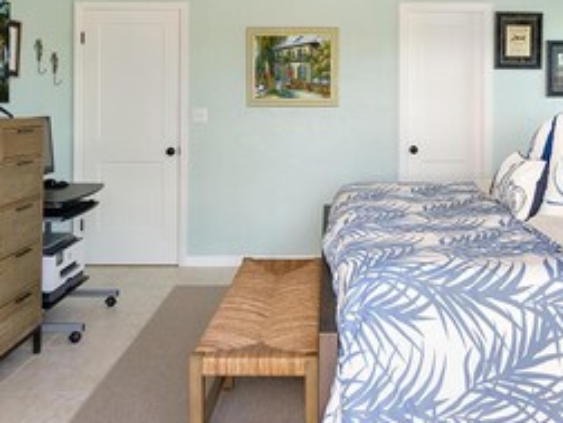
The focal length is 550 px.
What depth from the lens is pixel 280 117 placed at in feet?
13.9

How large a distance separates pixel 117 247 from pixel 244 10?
6.88 feet

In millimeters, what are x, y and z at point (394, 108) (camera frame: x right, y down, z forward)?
(891, -817, 4121)

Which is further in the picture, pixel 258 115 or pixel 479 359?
pixel 258 115

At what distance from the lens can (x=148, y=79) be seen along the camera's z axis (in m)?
4.29

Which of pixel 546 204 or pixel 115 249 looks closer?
pixel 546 204

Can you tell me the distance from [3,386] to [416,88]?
3.13 meters

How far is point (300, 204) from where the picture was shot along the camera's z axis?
435 cm

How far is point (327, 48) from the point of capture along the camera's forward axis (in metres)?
4.06

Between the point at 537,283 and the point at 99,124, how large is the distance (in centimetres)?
367

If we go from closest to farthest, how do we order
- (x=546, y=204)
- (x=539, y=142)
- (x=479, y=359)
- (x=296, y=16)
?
(x=479, y=359) → (x=546, y=204) → (x=539, y=142) → (x=296, y=16)

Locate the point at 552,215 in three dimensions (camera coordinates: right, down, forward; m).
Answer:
(1.16, 0.01, 2.26)

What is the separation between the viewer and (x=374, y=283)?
5.45ft

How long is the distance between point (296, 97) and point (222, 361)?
8.41 ft

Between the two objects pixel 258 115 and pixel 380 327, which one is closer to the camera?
pixel 380 327

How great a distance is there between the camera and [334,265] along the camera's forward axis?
213 centimetres

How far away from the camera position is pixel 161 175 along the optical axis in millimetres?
4437

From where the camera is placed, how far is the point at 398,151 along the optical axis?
4.17m

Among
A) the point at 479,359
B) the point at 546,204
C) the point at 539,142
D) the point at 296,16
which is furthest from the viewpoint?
the point at 296,16

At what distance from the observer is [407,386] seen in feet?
5.34

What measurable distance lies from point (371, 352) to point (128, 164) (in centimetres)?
326

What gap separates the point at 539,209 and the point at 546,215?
120mm

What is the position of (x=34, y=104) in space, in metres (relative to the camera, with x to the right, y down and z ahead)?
(-1.67, -0.78, 3.92)
